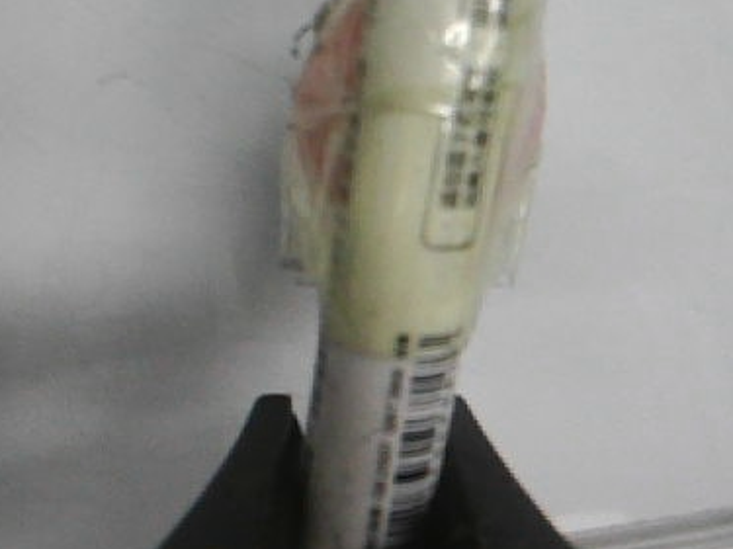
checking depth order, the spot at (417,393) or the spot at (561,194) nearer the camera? spot at (417,393)
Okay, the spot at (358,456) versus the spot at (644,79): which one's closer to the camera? spot at (358,456)
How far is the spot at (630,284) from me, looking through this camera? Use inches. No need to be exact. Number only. 7
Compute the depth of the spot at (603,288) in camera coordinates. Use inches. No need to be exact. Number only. 7
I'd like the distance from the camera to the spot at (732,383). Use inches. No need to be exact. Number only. 8
